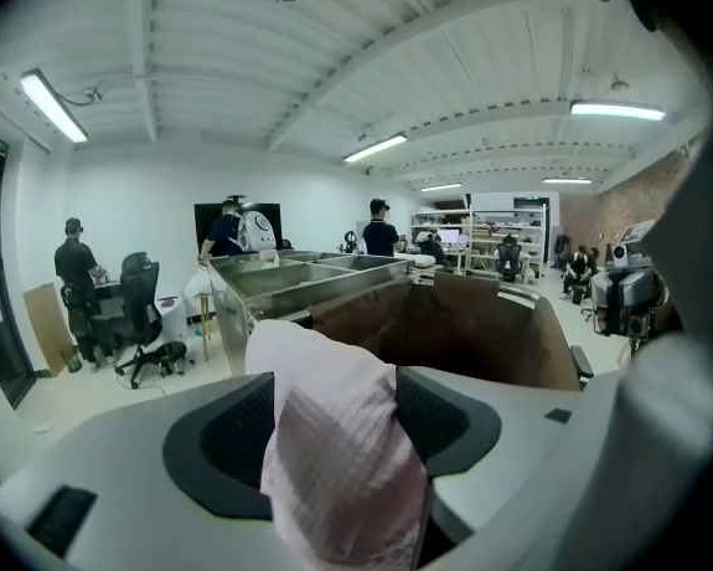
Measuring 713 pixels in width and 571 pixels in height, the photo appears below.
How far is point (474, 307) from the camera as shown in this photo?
406mm

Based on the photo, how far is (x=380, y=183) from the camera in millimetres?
4930

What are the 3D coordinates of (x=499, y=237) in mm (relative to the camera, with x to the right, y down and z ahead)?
(4097, -1309, 4645)

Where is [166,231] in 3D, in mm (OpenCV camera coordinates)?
(-2711, -760, 1855)

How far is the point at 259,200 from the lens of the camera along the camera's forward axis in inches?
110.56

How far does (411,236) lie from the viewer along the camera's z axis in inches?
244.46

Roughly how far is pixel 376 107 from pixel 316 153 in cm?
178.3

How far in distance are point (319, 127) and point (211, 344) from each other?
11.975 feet

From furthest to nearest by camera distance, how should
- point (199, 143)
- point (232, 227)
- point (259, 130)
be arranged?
point (259, 130)
point (199, 143)
point (232, 227)

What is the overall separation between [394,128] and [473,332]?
3.56 metres

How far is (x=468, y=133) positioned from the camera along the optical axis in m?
2.56

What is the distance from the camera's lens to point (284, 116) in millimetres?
1996

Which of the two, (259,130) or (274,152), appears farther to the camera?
(274,152)

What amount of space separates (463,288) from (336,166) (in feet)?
14.33

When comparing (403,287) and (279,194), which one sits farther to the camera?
(279,194)

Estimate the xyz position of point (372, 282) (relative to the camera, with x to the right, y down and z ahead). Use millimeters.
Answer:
(34, -7, 399)

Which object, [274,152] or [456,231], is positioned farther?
[456,231]

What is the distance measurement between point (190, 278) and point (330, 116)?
329.5 centimetres

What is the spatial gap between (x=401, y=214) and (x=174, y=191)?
19.641 ft

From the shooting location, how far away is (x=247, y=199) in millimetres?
2650

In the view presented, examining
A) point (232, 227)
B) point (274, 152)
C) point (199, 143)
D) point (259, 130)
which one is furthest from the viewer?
point (274, 152)

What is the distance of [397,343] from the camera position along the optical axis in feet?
1.53

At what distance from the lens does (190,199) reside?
2.00 m
